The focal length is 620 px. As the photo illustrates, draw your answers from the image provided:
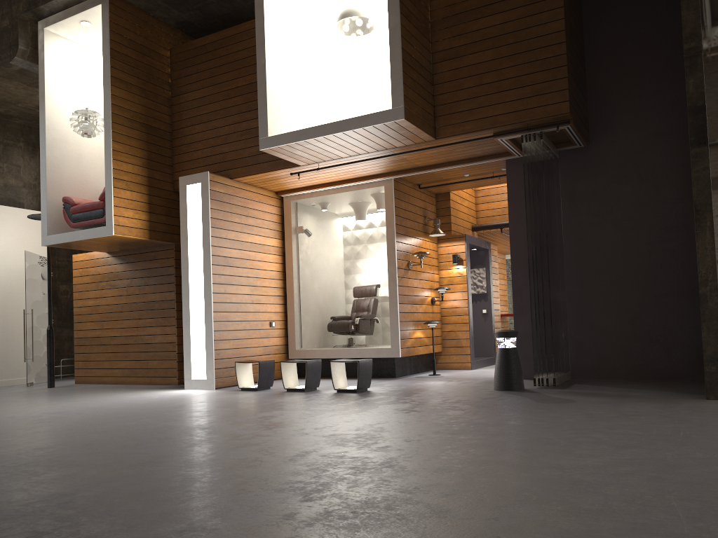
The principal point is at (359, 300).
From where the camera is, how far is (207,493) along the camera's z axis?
9.93ft

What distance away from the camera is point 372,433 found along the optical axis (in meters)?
4.57

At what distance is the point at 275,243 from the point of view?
10094 mm

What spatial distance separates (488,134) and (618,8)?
2530 mm

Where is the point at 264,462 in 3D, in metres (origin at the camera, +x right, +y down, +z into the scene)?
(-0.56, 0.97, 3.69)

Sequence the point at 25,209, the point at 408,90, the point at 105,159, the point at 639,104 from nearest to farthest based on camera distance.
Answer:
1. the point at 408,90
2. the point at 639,104
3. the point at 105,159
4. the point at 25,209

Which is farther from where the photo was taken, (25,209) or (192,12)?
(25,209)

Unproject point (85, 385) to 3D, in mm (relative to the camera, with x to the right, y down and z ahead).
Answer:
(-4559, 1430, 10366)

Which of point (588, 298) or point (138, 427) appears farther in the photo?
point (588, 298)

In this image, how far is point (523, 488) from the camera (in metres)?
2.89

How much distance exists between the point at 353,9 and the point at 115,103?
3.70 meters

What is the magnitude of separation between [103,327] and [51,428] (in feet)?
17.5

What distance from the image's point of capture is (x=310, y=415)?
18.5 ft

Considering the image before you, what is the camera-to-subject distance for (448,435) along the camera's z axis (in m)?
4.37

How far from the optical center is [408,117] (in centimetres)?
696

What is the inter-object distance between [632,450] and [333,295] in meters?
7.94

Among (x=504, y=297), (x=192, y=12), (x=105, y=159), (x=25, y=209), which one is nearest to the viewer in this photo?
(x=105, y=159)

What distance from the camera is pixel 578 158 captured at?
26.8 ft

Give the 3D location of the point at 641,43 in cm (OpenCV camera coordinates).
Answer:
(357, -325, 785)

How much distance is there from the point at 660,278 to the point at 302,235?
5517 millimetres

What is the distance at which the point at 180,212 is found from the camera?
9.03m

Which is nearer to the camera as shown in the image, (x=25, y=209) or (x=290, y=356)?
(x=290, y=356)

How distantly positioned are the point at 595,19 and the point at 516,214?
2697 mm
